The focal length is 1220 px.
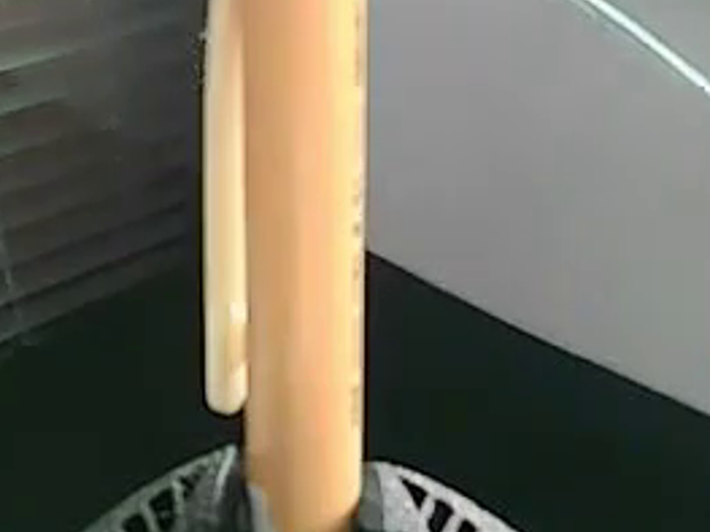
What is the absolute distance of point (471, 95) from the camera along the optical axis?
533 millimetres

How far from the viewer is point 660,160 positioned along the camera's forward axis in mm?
479

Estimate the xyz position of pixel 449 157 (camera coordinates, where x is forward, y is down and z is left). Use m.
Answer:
(0.565, -0.050, -0.044)

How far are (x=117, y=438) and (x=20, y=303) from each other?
8.8 centimetres

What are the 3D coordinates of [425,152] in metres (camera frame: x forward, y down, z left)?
(0.576, -0.053, -0.033)

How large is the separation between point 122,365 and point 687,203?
347mm

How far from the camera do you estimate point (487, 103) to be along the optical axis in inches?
20.85

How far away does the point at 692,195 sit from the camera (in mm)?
476

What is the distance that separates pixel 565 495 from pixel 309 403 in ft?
1.438

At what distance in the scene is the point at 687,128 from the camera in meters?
0.461

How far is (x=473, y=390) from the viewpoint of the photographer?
1.969 feet

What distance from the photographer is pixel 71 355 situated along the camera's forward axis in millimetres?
704

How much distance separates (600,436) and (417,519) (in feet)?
1.516

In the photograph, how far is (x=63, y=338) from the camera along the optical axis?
71.3cm

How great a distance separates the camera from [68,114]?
593 mm

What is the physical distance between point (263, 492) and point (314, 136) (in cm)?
3.7

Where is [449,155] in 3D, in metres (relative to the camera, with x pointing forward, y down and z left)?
(0.564, -0.051, -0.043)
